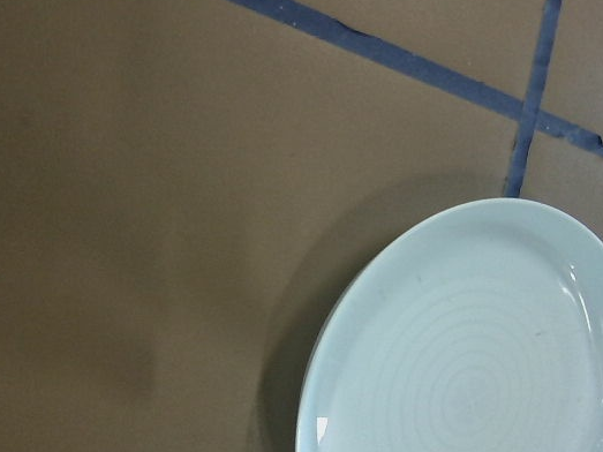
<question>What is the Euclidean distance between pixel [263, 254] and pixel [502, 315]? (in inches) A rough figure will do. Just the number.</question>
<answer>5</answer>
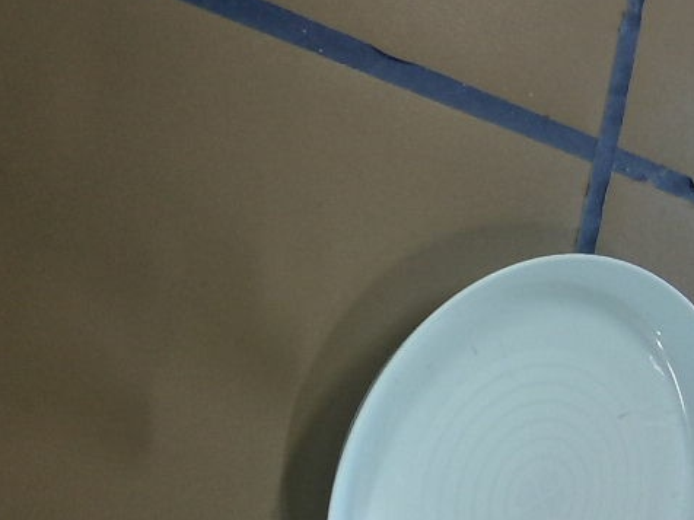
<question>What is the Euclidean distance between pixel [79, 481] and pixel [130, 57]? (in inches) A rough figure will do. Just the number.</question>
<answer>5</answer>
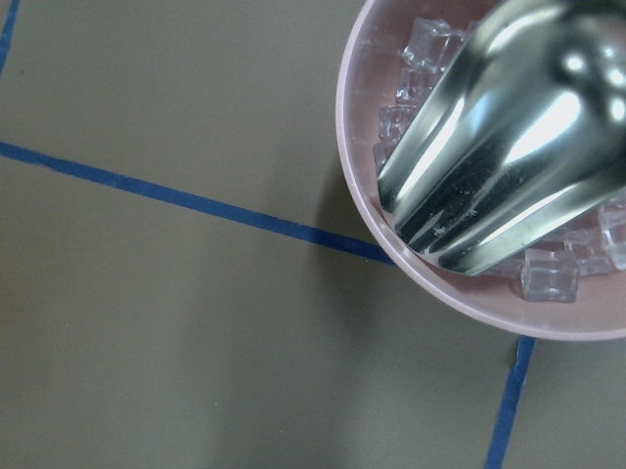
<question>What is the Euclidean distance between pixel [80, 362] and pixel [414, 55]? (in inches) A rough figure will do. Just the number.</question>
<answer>12</answer>
